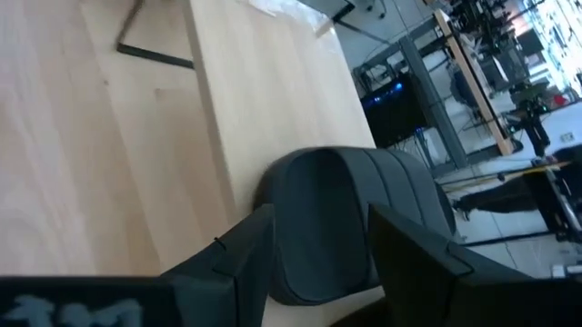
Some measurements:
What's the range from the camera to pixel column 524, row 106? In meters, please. 2.174
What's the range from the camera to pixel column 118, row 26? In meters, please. 0.318
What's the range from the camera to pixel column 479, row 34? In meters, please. 2.461
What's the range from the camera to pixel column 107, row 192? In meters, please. 0.259
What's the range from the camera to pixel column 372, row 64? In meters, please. 2.764
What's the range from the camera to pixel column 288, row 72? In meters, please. 0.261
